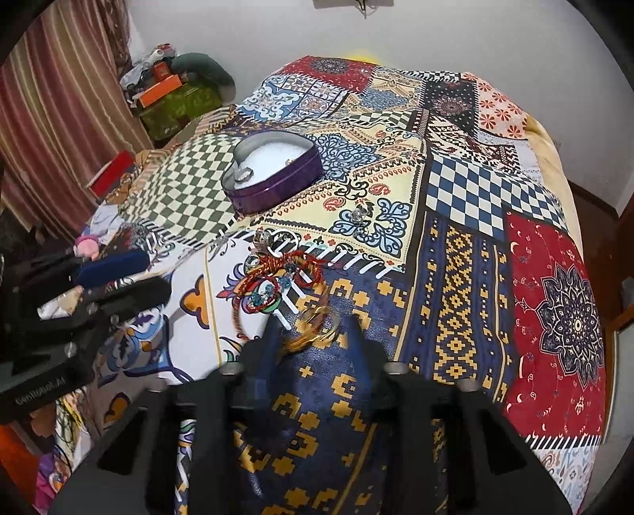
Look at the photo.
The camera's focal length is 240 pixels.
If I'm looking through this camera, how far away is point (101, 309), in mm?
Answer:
86 mm
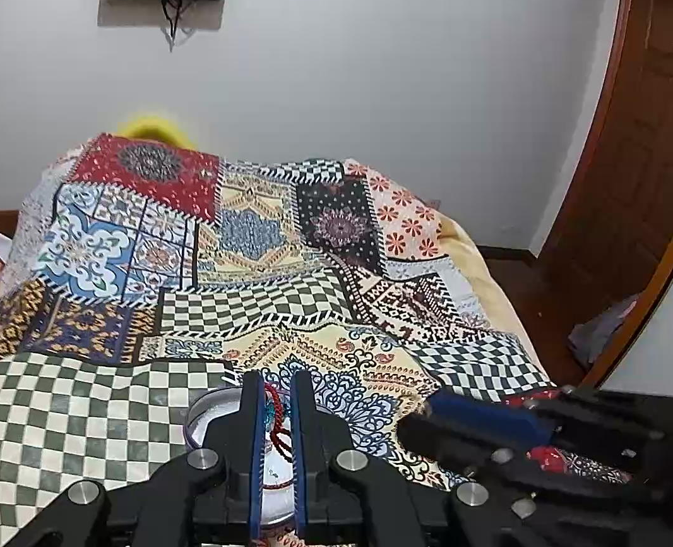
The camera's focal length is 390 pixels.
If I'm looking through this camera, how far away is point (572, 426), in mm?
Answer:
131 mm
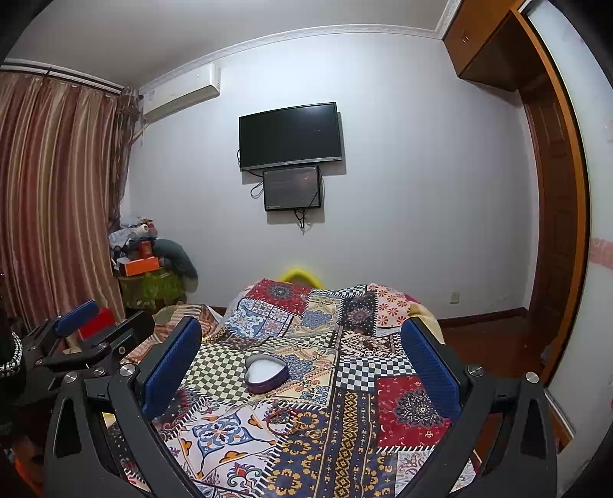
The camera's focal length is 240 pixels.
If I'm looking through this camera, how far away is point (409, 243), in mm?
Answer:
1541 mm
